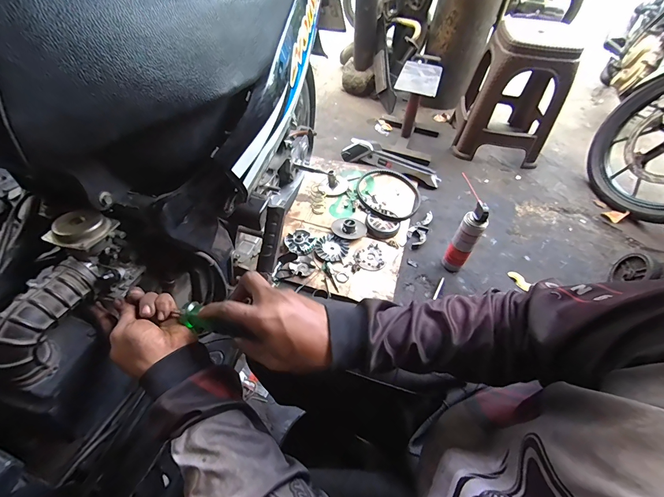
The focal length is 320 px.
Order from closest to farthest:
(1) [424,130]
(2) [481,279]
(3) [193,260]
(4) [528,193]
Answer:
(3) [193,260] → (2) [481,279] → (4) [528,193] → (1) [424,130]

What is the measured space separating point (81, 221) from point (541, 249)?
49.51 inches

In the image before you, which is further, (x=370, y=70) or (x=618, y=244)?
(x=370, y=70)

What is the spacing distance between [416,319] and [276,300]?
0.493 feet

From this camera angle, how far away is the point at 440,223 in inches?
44.98

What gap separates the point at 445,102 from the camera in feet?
5.210

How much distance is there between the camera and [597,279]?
1057 mm

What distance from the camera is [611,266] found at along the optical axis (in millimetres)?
1065

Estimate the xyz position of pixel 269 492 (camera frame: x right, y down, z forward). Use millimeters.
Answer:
(-57, 223, 296)

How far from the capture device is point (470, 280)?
101.9 centimetres

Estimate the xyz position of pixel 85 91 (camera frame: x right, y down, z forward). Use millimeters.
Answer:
(-209, -133, 274)

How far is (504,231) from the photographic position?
1150 mm

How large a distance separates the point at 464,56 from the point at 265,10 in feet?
4.699

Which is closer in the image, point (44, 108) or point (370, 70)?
point (44, 108)

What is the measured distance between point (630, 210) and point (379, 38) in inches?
51.53

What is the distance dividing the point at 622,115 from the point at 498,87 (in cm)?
47.2

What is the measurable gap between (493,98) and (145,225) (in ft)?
4.446

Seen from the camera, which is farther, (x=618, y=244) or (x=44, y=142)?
(x=618, y=244)

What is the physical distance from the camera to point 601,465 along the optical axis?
0.182 m

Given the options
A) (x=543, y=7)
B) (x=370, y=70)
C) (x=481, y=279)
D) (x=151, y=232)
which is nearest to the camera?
(x=151, y=232)

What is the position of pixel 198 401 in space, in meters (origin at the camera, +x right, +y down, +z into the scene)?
(-0.135, 0.155, 0.328)

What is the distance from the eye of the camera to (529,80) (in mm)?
1348

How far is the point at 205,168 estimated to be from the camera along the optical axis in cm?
40.5
